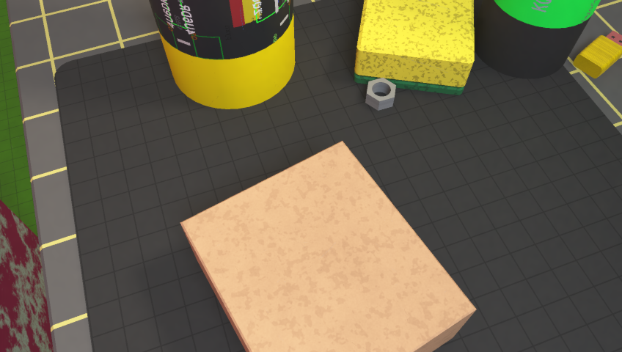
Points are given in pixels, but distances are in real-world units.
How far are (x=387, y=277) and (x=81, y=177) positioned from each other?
0.572 feet

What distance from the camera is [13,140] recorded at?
1.37m

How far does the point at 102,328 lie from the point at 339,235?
0.12 meters

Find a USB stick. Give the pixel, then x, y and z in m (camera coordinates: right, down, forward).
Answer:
(600, 54), at (0.175, -0.073, 0.318)

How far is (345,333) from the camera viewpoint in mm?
196

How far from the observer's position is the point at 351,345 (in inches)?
7.63

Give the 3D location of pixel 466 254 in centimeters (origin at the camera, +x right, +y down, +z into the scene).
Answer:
(7.6, 3.9, 25.8)

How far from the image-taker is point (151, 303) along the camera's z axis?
0.803 ft

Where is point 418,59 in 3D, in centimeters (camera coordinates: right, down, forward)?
(6.0, -6.5, 29.3)

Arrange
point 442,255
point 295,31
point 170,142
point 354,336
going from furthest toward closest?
1. point 295,31
2. point 170,142
3. point 442,255
4. point 354,336

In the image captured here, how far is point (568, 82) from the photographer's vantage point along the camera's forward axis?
318 millimetres

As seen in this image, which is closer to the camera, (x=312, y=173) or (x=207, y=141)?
(x=312, y=173)

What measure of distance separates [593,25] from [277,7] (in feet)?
0.72

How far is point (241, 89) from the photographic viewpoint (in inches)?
11.56

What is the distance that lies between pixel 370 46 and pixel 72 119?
0.17 metres

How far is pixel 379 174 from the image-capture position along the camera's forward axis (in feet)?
0.93

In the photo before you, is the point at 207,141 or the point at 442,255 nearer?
the point at 442,255

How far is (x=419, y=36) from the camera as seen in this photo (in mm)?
297
